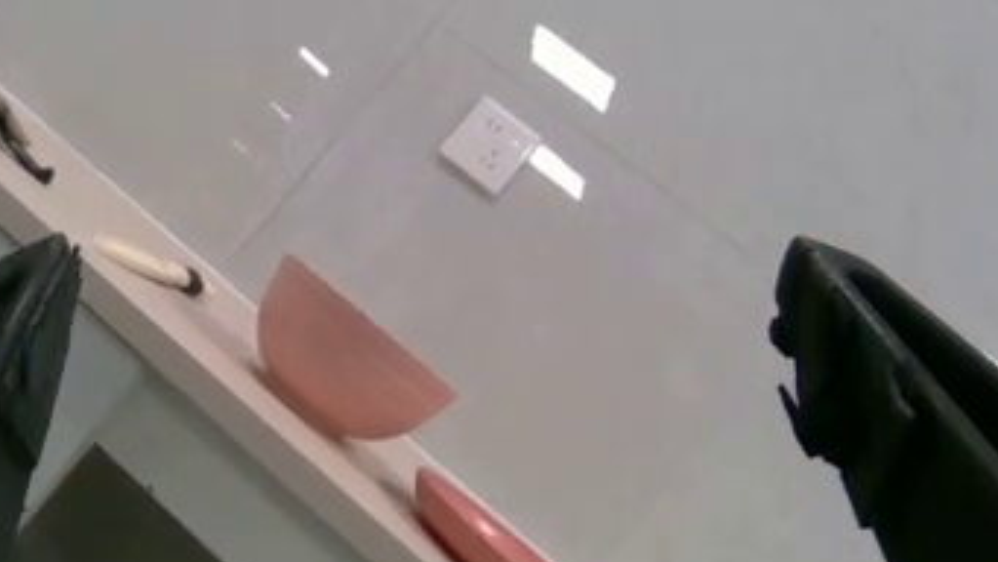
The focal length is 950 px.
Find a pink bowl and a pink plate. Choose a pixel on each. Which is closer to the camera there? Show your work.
Pink bowl: pixel (346, 376), depth ≈ 55.1 cm
Pink plate: pixel (496, 554), depth ≈ 49.5 cm
Depths: 49.5 < 55.1
Closer to the camera: pink plate
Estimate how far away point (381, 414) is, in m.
0.55
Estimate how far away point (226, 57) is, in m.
1.13
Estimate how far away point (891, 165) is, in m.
0.98
